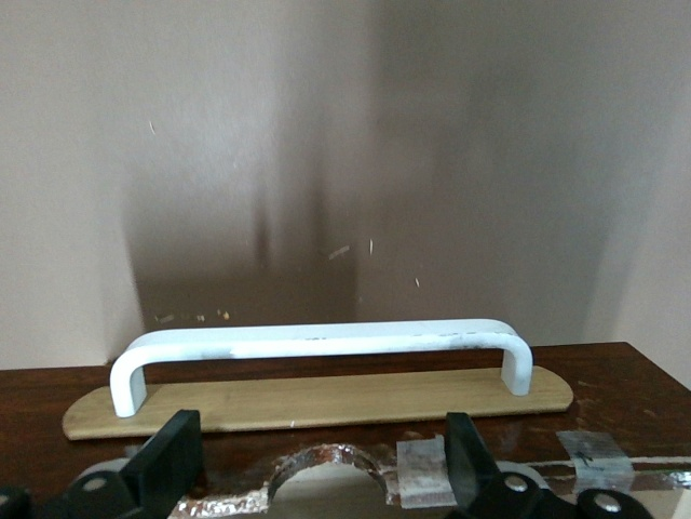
What's the depth of point (544,149) in this frame in meters? Return JSON.

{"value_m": 0.296}

Say how far point (27,17) is from point (79,296). I need it in meters. Return JSON.

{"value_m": 0.180}

Please compute the straight-line distance between point (298,234) and point (598,125). I need it in meters. Return JSON.

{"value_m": 0.226}

How far from point (544,149) is point (134,397) in meters? Return JSON.

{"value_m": 0.293}

Say the depth of point (27,17). I need it in meters. Return JSON.

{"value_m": 0.243}

What's the depth to point (545,290) in meters? Return JSON.

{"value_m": 0.337}

